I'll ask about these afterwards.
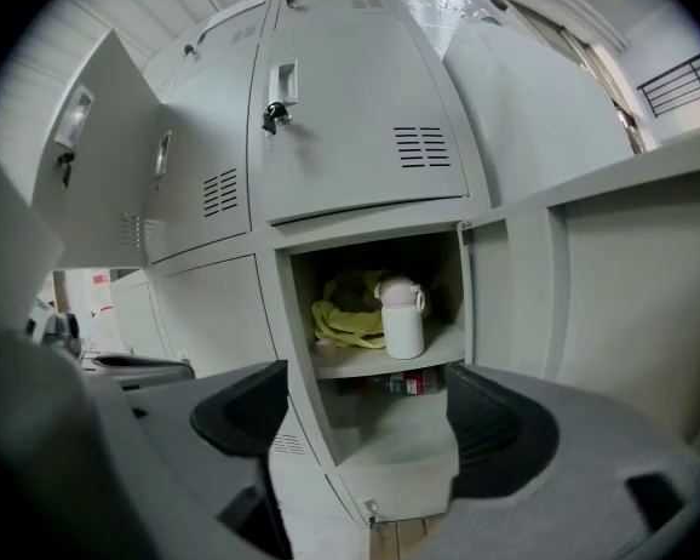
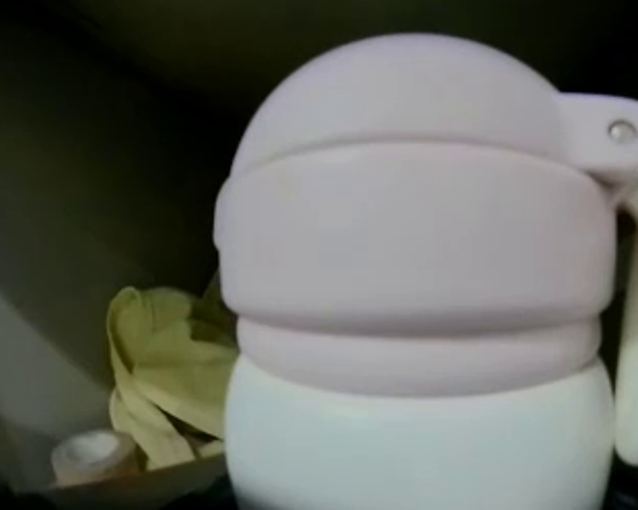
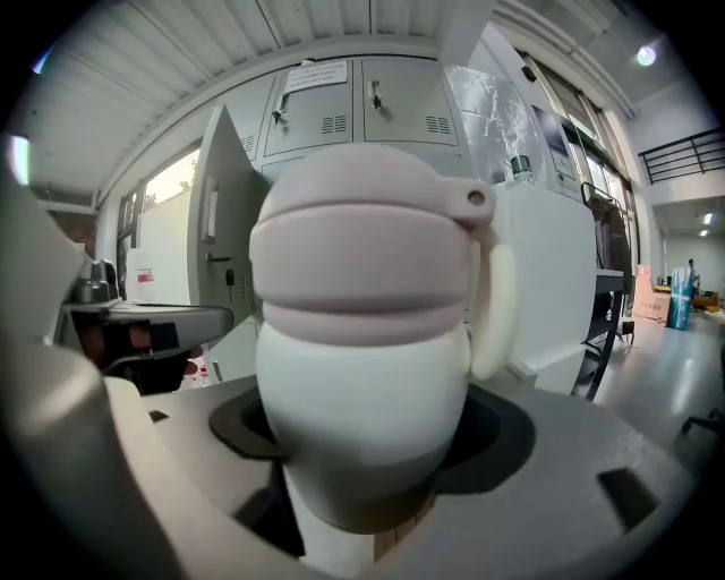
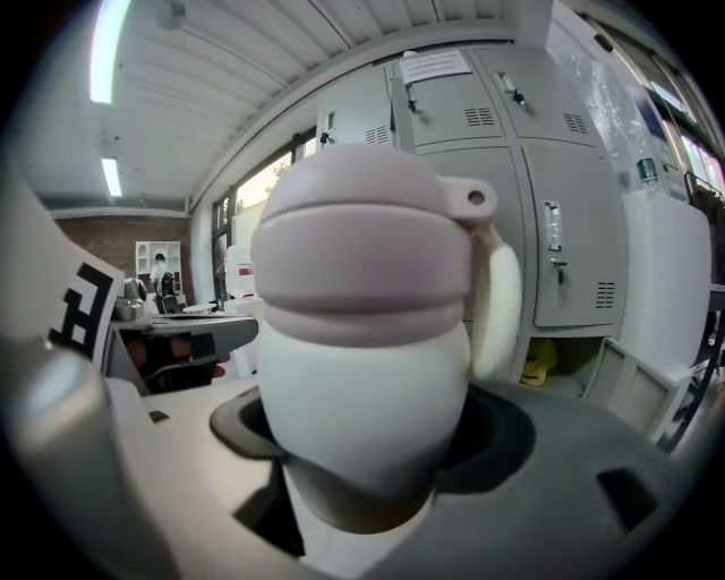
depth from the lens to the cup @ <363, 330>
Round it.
5 cm
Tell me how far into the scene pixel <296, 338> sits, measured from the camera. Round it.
5 cm
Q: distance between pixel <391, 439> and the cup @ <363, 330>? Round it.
4 cm
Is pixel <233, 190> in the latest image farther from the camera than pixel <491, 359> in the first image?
Yep
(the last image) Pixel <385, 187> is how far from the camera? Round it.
4 cm
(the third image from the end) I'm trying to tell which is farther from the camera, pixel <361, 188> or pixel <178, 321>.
Pixel <178, 321>
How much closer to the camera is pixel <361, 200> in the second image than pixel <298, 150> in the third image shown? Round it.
33 cm
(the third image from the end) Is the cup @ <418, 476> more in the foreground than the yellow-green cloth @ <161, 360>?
Yep
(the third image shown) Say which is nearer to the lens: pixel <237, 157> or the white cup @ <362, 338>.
The white cup @ <362, 338>
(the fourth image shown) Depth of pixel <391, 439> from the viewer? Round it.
5 cm
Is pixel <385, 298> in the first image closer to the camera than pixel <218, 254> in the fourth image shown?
Yep
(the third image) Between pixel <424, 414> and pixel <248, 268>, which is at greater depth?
Pixel <248, 268>
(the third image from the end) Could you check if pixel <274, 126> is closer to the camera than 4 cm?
Nope
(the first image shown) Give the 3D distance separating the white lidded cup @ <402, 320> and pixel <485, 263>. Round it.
16 cm
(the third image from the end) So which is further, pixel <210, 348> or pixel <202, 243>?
Pixel <202, 243>
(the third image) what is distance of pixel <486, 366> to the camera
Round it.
6 cm
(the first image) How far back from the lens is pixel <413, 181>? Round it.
19 cm
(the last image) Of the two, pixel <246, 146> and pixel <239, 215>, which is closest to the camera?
Pixel <246, 146>
